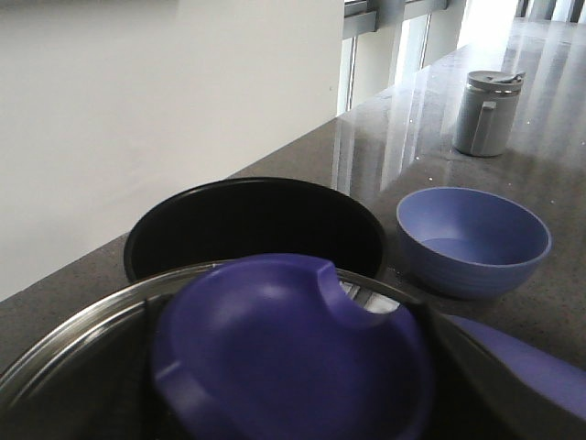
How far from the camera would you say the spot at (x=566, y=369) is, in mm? 220
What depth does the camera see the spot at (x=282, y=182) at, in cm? 37.7
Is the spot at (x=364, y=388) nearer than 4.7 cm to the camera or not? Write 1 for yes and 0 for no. 0
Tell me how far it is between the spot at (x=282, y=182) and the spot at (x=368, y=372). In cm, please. 29.2
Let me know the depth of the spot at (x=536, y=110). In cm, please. 96.6
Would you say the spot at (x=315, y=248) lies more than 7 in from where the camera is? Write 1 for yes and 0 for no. 1
